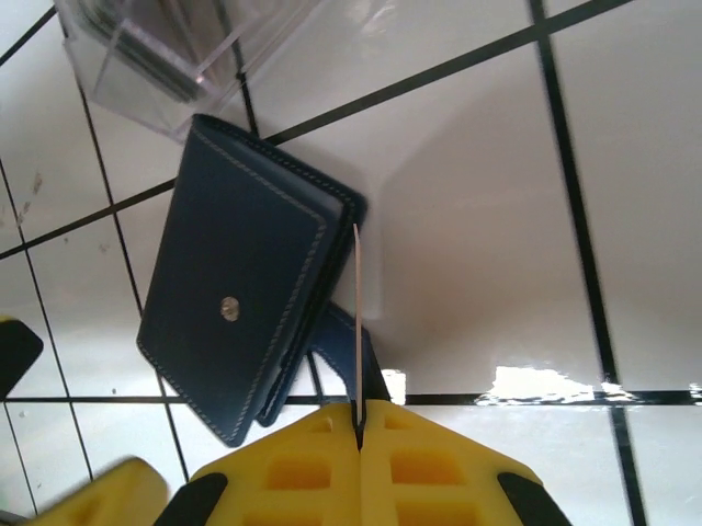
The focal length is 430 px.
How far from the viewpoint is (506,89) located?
11.7cm

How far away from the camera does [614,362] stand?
0.116 meters

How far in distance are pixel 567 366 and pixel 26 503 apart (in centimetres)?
41.3

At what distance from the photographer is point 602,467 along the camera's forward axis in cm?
12.2

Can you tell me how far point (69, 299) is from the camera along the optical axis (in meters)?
0.250

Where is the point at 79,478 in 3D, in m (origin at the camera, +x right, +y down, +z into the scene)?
(-0.181, 0.141, 0.286)

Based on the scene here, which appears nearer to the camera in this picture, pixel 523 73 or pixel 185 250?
pixel 523 73

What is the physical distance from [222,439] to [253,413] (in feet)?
0.072

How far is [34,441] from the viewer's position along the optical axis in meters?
0.311

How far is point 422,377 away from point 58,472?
0.295m

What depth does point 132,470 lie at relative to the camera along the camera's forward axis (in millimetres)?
88

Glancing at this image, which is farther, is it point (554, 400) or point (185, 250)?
point (185, 250)

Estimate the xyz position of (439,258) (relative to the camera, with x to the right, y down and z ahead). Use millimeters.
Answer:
(28, -3, 135)

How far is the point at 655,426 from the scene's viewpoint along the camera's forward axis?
0.373 ft

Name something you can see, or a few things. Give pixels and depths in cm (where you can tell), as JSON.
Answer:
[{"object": "gold-tan credit card", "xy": [358, 318]}, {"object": "holder", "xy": [236, 306], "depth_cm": 15.6}]

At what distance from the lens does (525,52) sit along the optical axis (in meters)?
0.113

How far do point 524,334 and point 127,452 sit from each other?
0.235 metres

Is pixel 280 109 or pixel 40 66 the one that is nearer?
pixel 280 109
